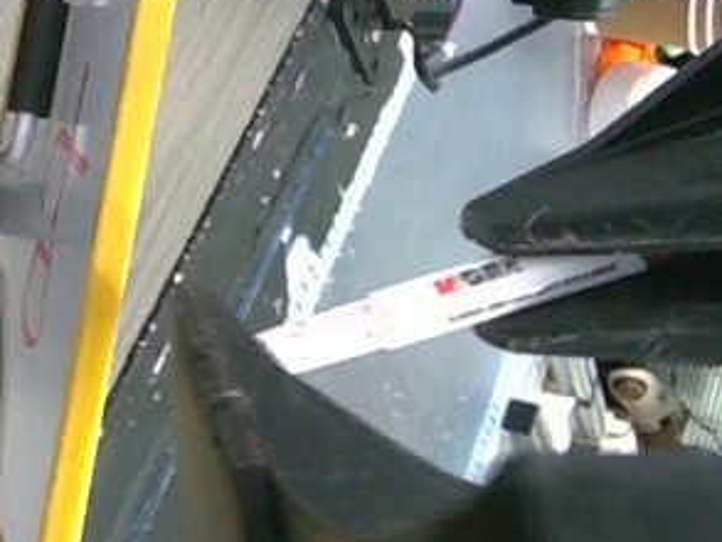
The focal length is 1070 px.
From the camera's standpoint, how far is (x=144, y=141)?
0.151 m

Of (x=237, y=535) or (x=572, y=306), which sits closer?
(x=237, y=535)

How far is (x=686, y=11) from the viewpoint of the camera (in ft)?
3.193

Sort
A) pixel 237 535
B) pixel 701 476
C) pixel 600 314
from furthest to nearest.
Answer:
pixel 600 314, pixel 237 535, pixel 701 476

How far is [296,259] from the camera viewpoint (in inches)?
23.30

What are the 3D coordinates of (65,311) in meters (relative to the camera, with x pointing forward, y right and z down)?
(0.160, -0.045, 0.007)

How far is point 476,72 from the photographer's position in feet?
2.613

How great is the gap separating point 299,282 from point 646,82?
583 millimetres

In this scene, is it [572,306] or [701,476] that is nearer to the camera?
[701,476]

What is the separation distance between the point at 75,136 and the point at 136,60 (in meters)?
0.031

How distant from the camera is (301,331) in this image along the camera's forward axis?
180 millimetres

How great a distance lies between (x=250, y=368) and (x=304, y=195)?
19.12 inches

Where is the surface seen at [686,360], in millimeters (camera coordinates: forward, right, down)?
(188, 49, 14)

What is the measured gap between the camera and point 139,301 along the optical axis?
1.547ft

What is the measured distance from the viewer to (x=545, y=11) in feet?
1.978

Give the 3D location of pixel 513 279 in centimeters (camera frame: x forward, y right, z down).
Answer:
(18.8, 2.4, 0.1)

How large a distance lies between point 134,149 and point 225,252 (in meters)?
0.379

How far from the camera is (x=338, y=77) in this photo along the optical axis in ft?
1.988

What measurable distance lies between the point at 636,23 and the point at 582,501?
1.025 metres

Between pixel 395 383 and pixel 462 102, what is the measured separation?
0.201 meters

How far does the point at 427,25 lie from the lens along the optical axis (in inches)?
26.29

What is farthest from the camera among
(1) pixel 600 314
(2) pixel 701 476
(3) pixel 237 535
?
(1) pixel 600 314
